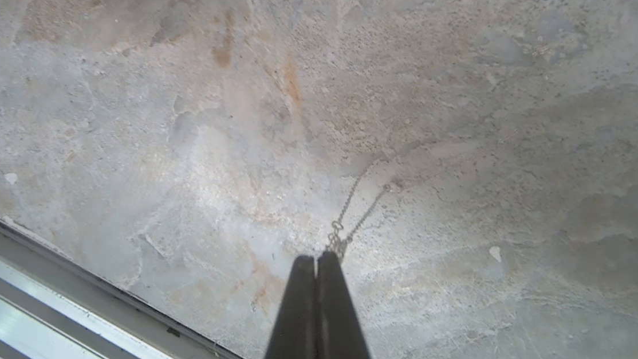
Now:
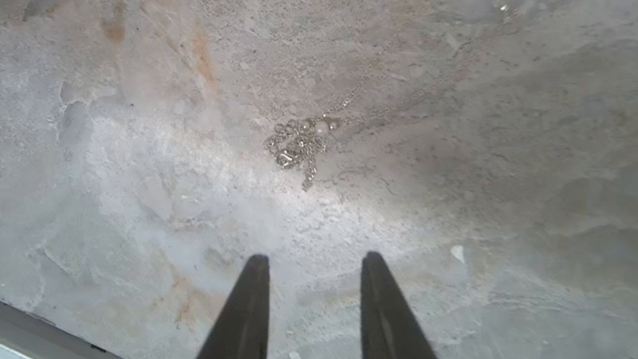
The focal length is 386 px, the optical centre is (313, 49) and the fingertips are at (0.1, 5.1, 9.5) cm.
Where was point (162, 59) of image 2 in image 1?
[258, 81]
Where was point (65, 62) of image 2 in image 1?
[180, 80]
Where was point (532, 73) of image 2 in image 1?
[554, 107]
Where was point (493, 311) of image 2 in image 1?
[525, 306]
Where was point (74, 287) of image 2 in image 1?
[167, 269]
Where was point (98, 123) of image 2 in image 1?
[202, 129]
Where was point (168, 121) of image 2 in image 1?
[260, 131]
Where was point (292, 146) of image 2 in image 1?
[360, 156]
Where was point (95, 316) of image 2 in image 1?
[183, 296]
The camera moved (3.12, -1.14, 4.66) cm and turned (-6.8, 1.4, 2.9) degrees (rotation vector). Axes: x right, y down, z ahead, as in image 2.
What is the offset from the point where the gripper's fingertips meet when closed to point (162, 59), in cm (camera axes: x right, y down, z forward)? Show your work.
In image 1: (258, 81)
Lens distortion: small
With the camera's turn undone = (258, 81) rotated by (6.8, -1.4, -2.9) degrees = (249, 38)
Disparity in x = 249 - 162 = 87 px
Pixels from centre = 249 - 313 = -64 px
Depth = (focal length × move right - pixels from centre × move ahead) / disparity = (386 × 3.12 - (-64) × 4.66) / 87 = (1204.32 - (-298.24)) / 87 = 1502.56 / 87 = 17.3 cm
Right of the camera = (x - centre x) × depth / focal length = (162 - 313) × 17.3 / 386 = -6.8 cm
Down from the camera = (y - centre y) × depth / focal length = (59 - 49) × 17.3 / 386 = 0.4 cm
Offset = (right, down, depth) - fingertips = (-6.8, 0.4, 17.3) - (0.1, 5.1, 9.5) = (-6.9, -4.7, 7.8) cm
Between the fingers? no
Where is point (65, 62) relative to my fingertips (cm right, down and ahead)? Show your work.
In image 1: (180, 80)
Lens distortion: small
With the camera's turn undone = (180, 80) rotated by (6.8, -1.4, -2.9) degrees = (170, 41)
Disparity in x = 170 - 65 = 105 px
Pixels from centre = 170 - 313 = -143 px
Depth = (focal length × move right - pixels from centre × move ahead) / disparity = (386 × 3.12 - (-143) × 4.66) / 105 = (1204.32 - (-666.38)) / 105 = 1870.7 / 105 = 17.8 cm
Right of the camera = (x - centre x) × depth / focal length = (65 - 313) × 17.8 / 386 = -11.4 cm
Down from the camera = (y - centre y) × depth / focal length = (62 - 49) × 17.8 / 386 = 0.6 cm
Offset = (right, down, depth) - fingertips = (-11.4, 0.6, 17.8) - (0.1, 5.1, 9.5) = (-11.5, -4.5, 8.3) cm
Between the fingers? no
